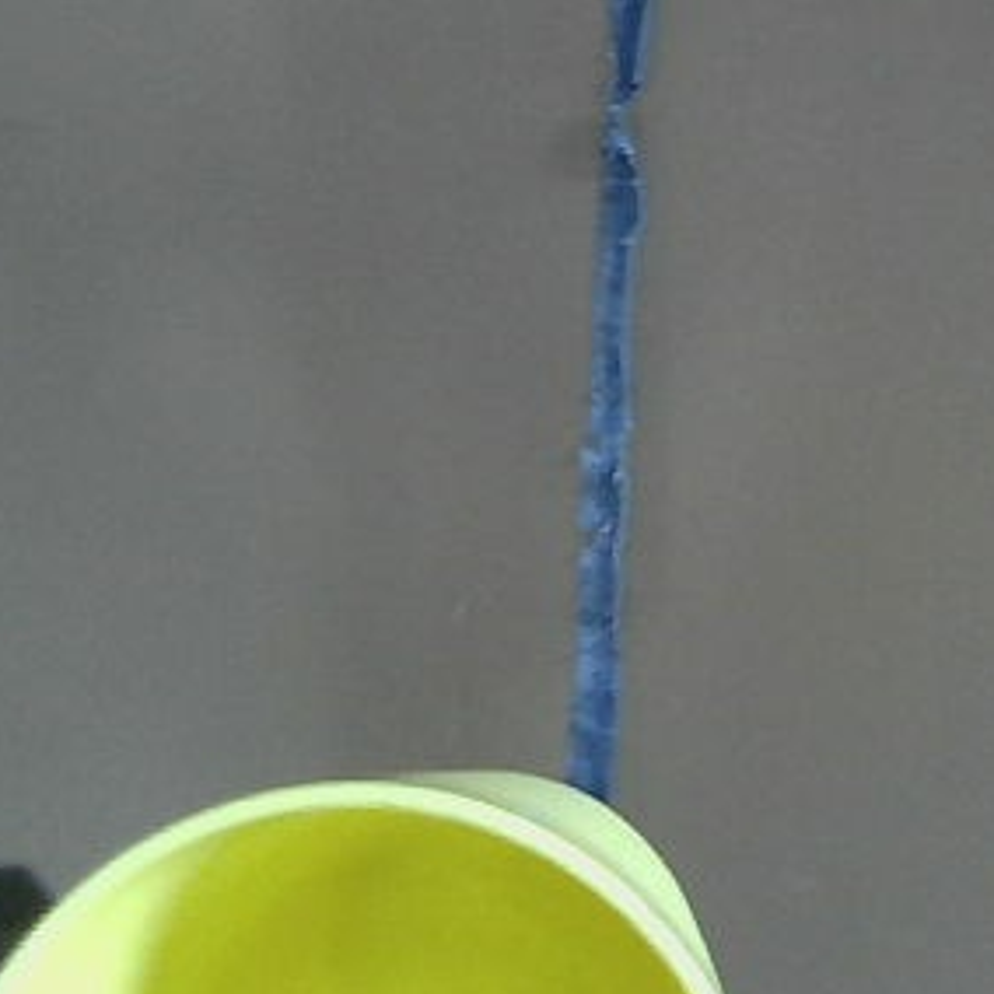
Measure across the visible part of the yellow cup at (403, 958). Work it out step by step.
Real span ≈ 7.0 cm
Edge pixels: (15, 958), (708, 958)
Apparent span = 708 - 15 = 693 px
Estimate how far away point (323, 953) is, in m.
0.198
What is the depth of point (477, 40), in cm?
30.7
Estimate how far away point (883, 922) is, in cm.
29.9
